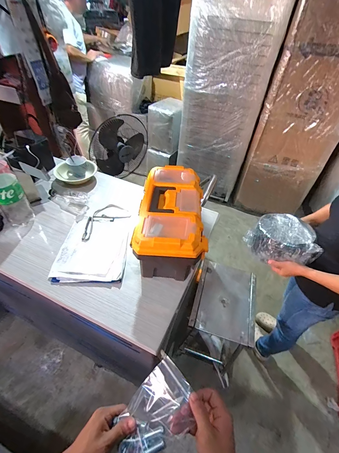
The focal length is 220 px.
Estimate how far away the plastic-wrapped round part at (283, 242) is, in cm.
87.2
